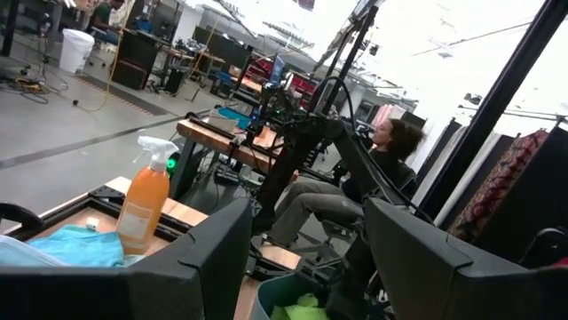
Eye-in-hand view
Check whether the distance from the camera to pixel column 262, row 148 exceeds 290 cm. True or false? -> false
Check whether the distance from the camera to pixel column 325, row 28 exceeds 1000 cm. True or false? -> false
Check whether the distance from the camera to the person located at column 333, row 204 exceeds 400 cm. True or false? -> false
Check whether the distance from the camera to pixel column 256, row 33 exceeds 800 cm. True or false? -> false
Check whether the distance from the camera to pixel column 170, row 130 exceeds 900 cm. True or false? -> false
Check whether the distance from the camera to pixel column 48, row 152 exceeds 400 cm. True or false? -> false
